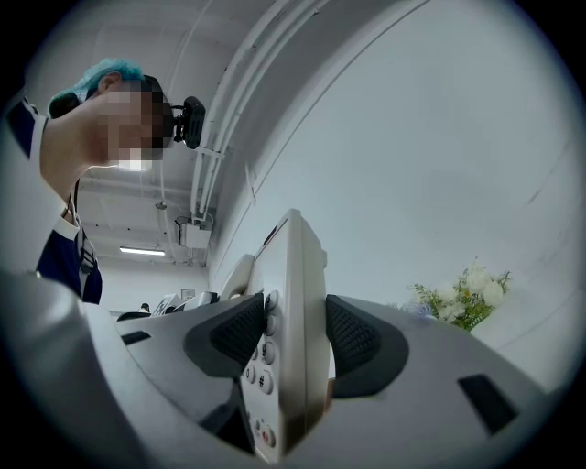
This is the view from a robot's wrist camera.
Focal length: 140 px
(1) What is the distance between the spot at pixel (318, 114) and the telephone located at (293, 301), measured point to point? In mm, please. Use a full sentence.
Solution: The actual distance between the spot at pixel (318, 114) and the telephone located at (293, 301) is close to 1027 mm.
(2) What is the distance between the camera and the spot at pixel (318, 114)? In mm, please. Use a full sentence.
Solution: The depth at the spot at pixel (318, 114) is 722 mm.
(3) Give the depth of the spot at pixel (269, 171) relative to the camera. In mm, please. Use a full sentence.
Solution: The z-distance from the camera to the spot at pixel (269, 171) is 1160 mm.
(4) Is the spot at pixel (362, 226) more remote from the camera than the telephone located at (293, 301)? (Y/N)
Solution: Y.
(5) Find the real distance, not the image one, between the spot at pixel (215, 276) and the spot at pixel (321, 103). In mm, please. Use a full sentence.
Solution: distance from the spot at pixel (215, 276) to the spot at pixel (321, 103) is roughly 3662 mm
